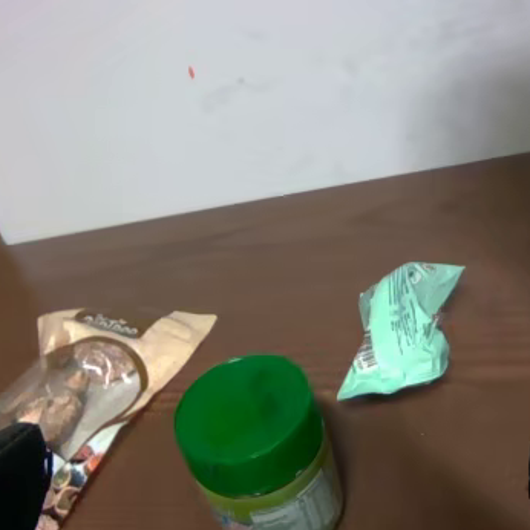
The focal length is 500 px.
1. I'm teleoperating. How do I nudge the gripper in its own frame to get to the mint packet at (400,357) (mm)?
right by 67, then down by 99, then forward by 171
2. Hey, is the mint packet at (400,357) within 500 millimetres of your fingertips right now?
yep
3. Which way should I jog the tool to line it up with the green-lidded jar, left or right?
left
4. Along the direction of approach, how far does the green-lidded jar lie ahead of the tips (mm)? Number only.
91
